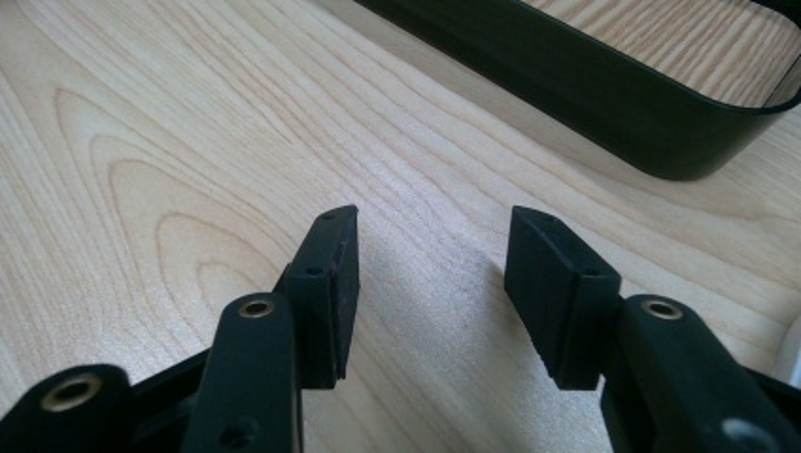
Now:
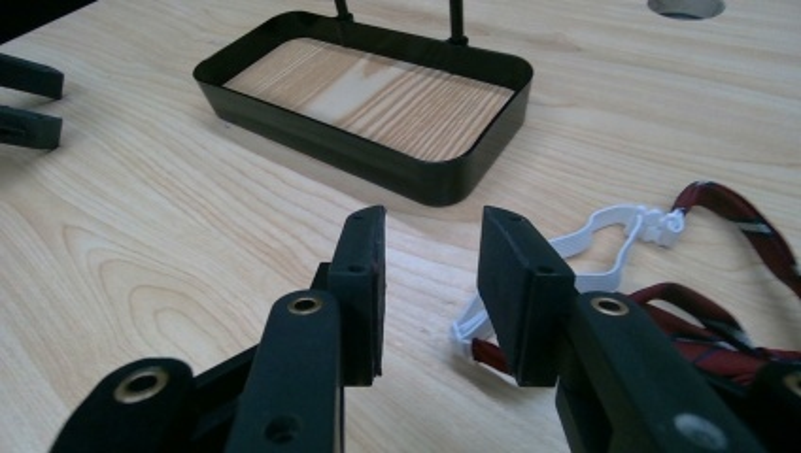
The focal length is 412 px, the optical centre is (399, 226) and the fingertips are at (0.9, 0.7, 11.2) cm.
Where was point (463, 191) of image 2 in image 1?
[710, 165]
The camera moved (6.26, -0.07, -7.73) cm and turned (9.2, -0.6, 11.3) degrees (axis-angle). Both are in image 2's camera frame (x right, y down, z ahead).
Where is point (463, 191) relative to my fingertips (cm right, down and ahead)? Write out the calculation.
Same point in image 1: (710, 165)
Lens distortion: small
Corrected for the turn = (710, 165) rotated by (-9.2, 0.6, -11.3) degrees = (698, 172)
Parallax in x = 698 - 463 = 235 px
Pixels from centre = 698 - 399 = 299 px
Depth = (focal length * move right - pixels from centre * move ahead) / parallax = (412 * 6.26 - 299 * (-7.73)) / 235 = (2579.12 - (-2311.27)) / 235 = 4890.39 / 235 = 20.8 cm
Right of the camera = (x - centre x) * depth / focal length = (463 - 399) * 20.8 / 412 = 3.2 cm
Down from the camera = (y - centre y) * depth / focal length = (191 - 226) * 20.8 / 412 = -1.8 cm
Offset = (right, down, depth) - fingertips = (3.2, -1.8, 20.8) - (0.9, 0.7, 11.2) = (2.3, -2.5, 9.6) cm
Would closing now pinch that exact spot? no
